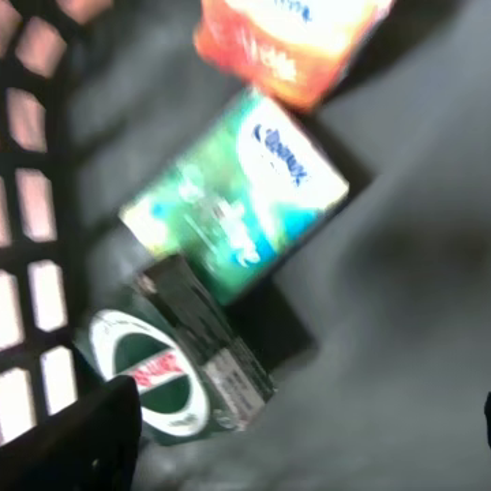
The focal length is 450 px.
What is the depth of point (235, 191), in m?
0.163
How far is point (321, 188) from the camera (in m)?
0.161
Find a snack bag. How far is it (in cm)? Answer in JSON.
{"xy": [284, 41], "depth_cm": 14.0}
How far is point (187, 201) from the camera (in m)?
0.165
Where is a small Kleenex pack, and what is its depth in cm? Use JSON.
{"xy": [247, 190], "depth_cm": 16.3}
